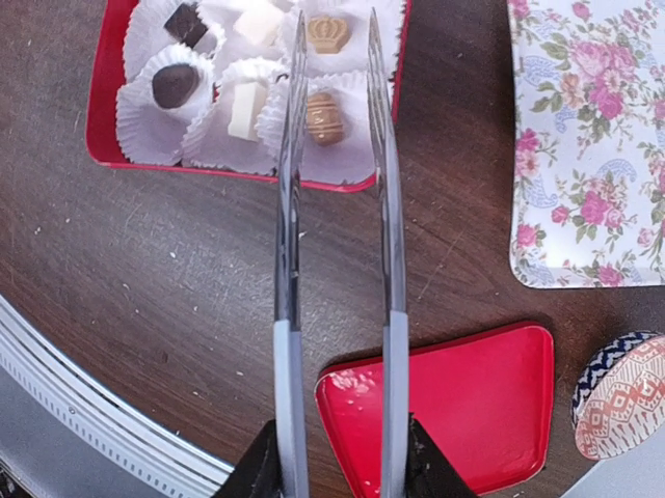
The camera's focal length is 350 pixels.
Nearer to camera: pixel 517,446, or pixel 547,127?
pixel 547,127

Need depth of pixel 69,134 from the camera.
0.233 meters

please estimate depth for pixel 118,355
0.279 meters

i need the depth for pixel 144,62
0.198 meters

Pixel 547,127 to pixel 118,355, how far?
0.400 meters

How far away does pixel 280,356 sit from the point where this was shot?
0.077 meters

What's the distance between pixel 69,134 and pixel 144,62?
0.109 meters

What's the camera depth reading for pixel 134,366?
0.279 meters

